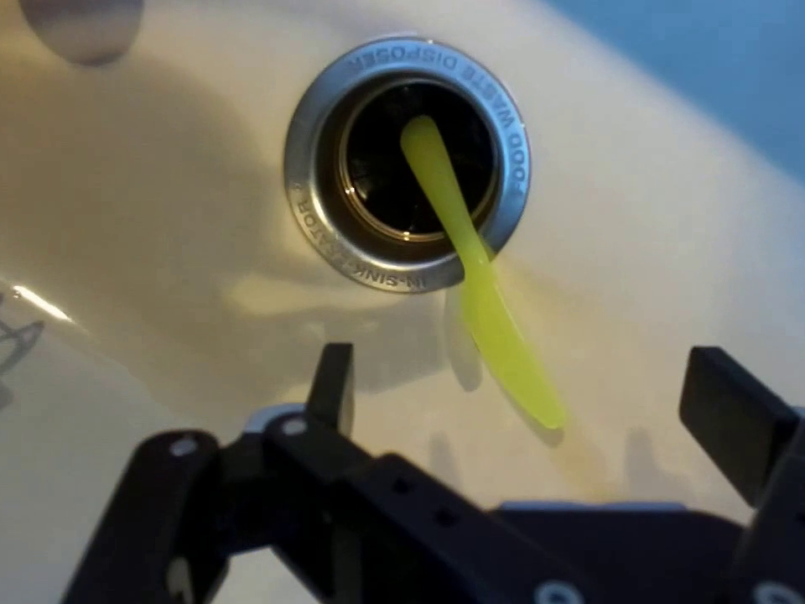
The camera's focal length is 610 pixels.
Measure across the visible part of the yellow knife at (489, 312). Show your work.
Actual size ≈ 17.0 cm
Edges: (405, 126), (549, 442)
Size in pixels = sqrt((549 - 405)^2 + (442 - 126)^2) = 347 px
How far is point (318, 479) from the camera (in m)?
0.098
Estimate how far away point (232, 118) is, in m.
0.283
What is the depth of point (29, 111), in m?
0.293
